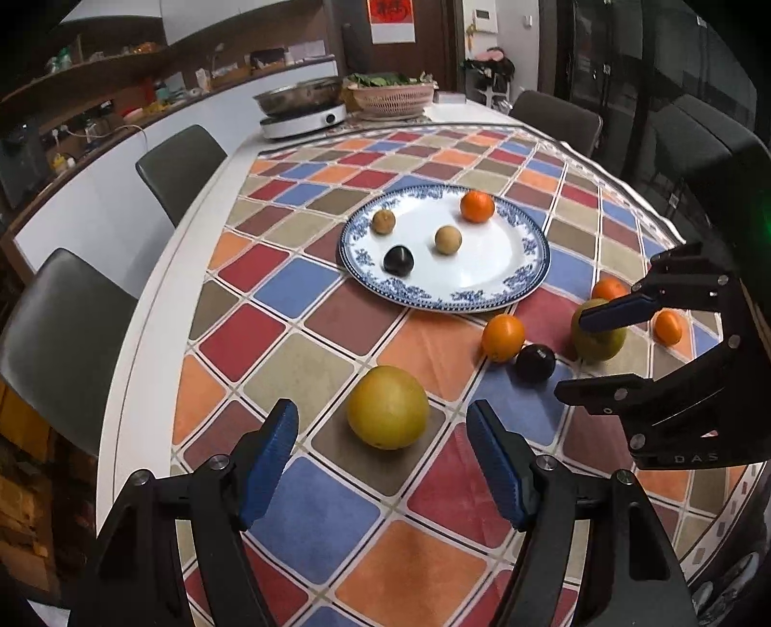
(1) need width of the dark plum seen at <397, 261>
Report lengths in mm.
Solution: Approx. 27 millimetres
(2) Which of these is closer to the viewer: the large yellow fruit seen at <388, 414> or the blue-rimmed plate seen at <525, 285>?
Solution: The large yellow fruit
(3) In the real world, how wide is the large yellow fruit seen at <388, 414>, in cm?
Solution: Approx. 4.8 centimetres
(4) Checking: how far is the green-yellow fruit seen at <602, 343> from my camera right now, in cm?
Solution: Approx. 17.5 centimetres
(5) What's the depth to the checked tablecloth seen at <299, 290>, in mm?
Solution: Approx. 280 millimetres
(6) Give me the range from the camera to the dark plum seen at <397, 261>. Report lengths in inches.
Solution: Approx. 10.2 inches
